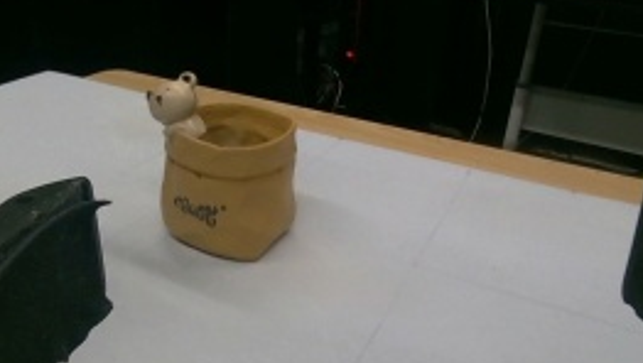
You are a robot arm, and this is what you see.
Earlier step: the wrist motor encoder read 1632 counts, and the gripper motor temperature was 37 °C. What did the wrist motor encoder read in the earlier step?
1632 counts

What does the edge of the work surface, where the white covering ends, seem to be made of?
It looks like wood.

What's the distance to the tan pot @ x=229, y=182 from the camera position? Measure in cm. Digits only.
29.9

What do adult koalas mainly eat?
Adult koalas mainly eat eucalyptus leaves.

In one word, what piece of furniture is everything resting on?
Table

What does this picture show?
A tan, sack-shaped pot with a small cream bear figure on its rim stands on a white-covered table, with dark gripper fingers at the edges of the view.

